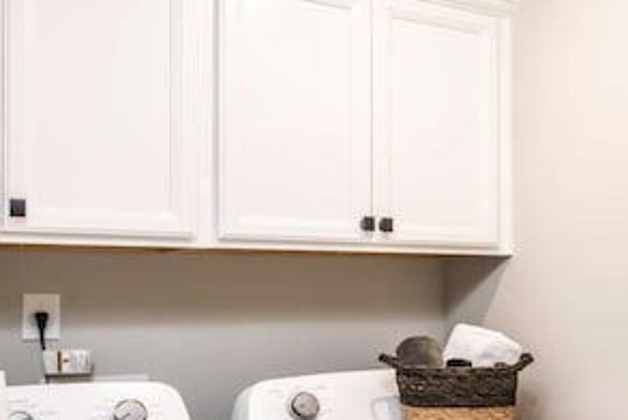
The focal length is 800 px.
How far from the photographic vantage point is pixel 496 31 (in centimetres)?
230

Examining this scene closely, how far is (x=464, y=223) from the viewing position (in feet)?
7.24

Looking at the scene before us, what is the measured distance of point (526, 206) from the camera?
87.3 inches

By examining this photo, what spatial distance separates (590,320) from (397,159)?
66 centimetres

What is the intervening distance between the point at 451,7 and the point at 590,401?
1.13m

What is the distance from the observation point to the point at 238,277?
2.29m

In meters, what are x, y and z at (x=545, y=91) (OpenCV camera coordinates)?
(0.64, -0.33, 2.17)

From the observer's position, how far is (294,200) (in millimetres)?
1984

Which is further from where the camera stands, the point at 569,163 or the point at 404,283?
the point at 404,283

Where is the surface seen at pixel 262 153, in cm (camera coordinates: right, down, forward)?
(-12, -13, 196)

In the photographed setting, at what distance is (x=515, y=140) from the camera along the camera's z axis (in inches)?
89.7

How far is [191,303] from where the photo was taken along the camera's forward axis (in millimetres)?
2225

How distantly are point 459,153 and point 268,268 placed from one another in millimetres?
639

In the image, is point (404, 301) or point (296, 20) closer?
point (296, 20)

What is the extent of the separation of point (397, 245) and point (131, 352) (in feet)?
2.47

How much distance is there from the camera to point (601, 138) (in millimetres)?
1971

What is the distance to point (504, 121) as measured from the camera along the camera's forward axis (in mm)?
2285

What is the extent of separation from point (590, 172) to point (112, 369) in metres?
1.34

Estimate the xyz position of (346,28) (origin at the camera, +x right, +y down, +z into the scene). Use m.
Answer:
(0.09, -0.46, 2.08)

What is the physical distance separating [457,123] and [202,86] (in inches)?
28.4
